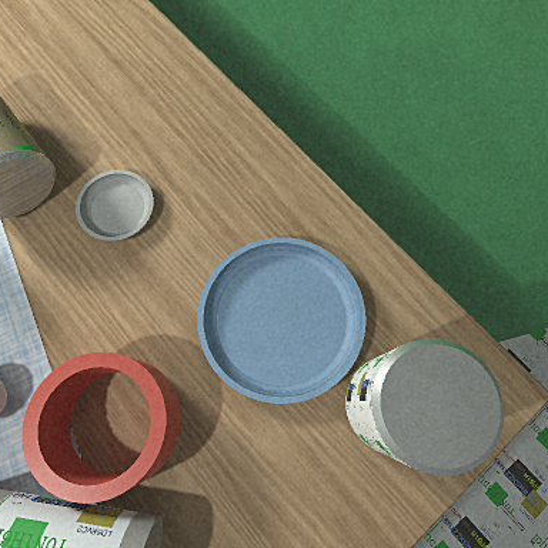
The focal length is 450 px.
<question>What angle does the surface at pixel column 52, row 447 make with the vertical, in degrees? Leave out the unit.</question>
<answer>0</answer>
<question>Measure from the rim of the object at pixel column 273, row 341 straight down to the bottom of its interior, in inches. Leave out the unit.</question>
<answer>0.4</answer>
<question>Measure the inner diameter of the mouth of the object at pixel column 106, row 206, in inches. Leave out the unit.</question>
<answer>2.4</answer>
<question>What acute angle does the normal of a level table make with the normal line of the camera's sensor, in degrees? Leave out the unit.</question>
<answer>16</answer>
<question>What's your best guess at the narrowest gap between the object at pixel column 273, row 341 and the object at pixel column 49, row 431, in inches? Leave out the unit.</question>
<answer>1.4</answer>
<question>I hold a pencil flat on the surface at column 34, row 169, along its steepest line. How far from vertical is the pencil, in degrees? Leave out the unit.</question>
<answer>0</answer>
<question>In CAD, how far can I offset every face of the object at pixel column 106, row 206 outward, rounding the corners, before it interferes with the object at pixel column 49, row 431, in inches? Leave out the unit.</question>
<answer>3.9</answer>
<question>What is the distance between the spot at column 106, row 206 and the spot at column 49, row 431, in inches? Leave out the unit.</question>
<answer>7.5</answer>
